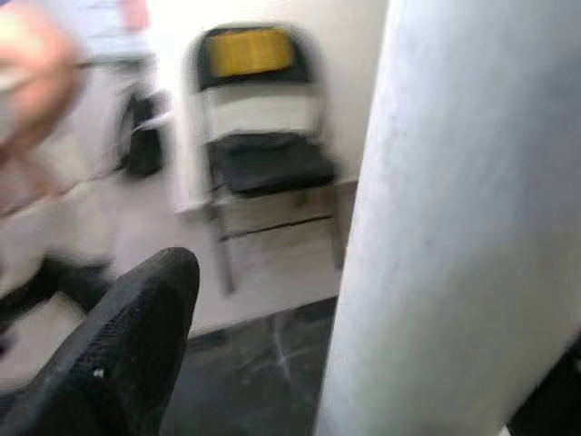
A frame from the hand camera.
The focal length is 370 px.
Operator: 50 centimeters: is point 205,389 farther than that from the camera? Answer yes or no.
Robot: no
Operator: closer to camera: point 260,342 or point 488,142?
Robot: point 488,142
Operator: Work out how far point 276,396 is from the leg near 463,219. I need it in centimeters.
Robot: 18.6
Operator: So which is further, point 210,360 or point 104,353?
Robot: point 210,360
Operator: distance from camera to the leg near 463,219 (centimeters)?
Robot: 4.5
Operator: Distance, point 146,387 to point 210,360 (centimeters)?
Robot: 16.0
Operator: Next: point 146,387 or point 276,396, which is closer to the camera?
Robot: point 146,387
